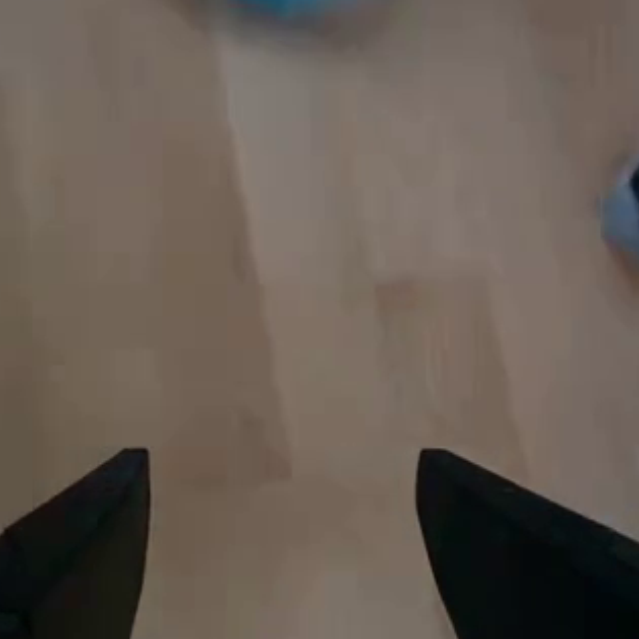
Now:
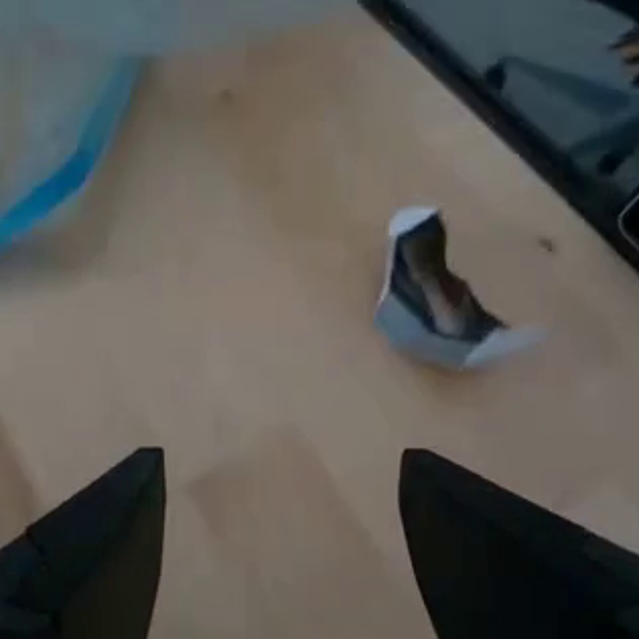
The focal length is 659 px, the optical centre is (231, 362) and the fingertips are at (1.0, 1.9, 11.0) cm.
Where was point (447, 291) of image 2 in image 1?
out of view
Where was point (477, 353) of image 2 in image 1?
out of view
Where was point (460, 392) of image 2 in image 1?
out of view
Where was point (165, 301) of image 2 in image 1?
[413, 118]
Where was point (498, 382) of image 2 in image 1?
out of view
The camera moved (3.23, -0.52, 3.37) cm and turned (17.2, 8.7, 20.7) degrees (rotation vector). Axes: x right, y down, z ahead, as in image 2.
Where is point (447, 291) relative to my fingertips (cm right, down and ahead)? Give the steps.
Same point in image 1: out of view, so can't triangulate
Estimated depth: about 24.8 cm
Right of the camera = (x - centre x) * depth / focal length = (447 - 231) * 24.8 / 659 = 8.1 cm
Down from the camera = (y - centre y) * depth / focal length = (291 - 362) * 24.8 / 659 = -2.7 cm
Offset = (right, down, depth) - fingertips = (8.1, -2.7, 24.8) - (1.0, 1.9, 11.0) = (7.1, -4.6, 13.8) cm
Between the fingers? no
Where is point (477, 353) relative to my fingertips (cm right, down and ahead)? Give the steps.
Same point in image 1: out of view, so can't triangulate
Estimated depth: about 23.8 cm
Right of the camera = (x - centre x) * depth / focal length = (477 - 231) * 23.8 / 659 = 8.9 cm
Down from the camera = (y - centre y) * depth / focal length = (353 - 362) * 23.8 / 659 = -0.3 cm
Offset = (right, down, depth) - fingertips = (8.9, -0.3, 23.8) - (1.0, 1.9, 11.0) = (7.9, -2.2, 12.8) cm
Between the fingers? no
